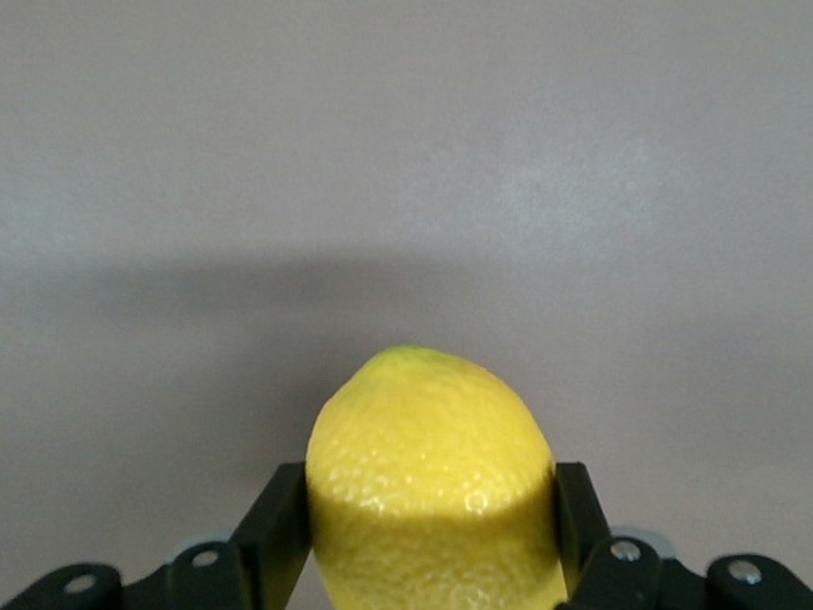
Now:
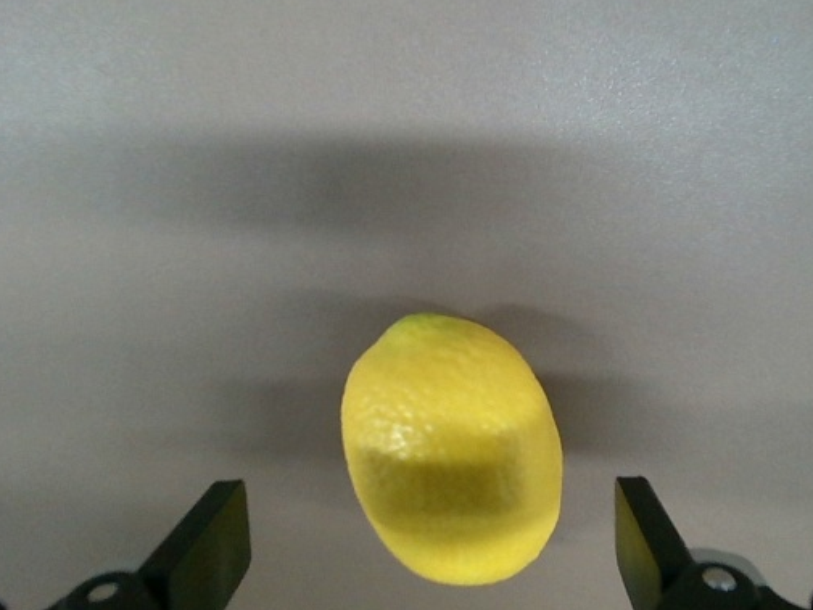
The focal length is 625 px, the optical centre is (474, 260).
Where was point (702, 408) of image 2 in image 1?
[623, 421]
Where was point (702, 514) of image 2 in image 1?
[633, 484]
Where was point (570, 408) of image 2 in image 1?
[550, 431]
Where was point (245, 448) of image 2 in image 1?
hidden
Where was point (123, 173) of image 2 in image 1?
[271, 322]
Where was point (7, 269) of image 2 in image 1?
[194, 390]
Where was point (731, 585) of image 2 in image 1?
on the gripper
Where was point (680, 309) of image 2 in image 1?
[603, 366]
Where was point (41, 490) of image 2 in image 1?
[216, 535]
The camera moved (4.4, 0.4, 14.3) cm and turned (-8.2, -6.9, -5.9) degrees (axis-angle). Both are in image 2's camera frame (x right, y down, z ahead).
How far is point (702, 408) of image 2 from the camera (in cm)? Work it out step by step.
Same point in image 1: (623, 421)
Lens distortion: small
Without the rotation = (623, 421) rotated by (8.2, 6.9, 5.9) degrees = (687, 351)
Parallax in y = 351 − 408 = -57 px
Pixels from centre = 351 − 260 = 91 px
Depth = (focal length × move down − pixels from centre × move ahead) ÷ parallax = (625 × 0.4 − 91 × 14.3) ÷ (-57) = (250 − 1301.3) ÷ (-57) = -1051.3 ÷ (-57) = 18.4 cm
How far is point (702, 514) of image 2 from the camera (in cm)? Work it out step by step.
Same point in image 1: (633, 484)
Lens distortion: small
Without the rotation = (633, 484) rotated by (8.2, 6.9, 5.9) degrees = (688, 412)
Parallax in y = 412 − 514 = -102 px
Pixels from centre = 412 − 260 = 152 px
Depth = (focal length × move down − pixels from centre × move ahead) ÷ parallax = (625 × 0.4 − 152 × 14.3) ÷ (-102) = (250 − 2173.6) ÷ (-102) = -1923.6 ÷ (-102) = 18.9 cm
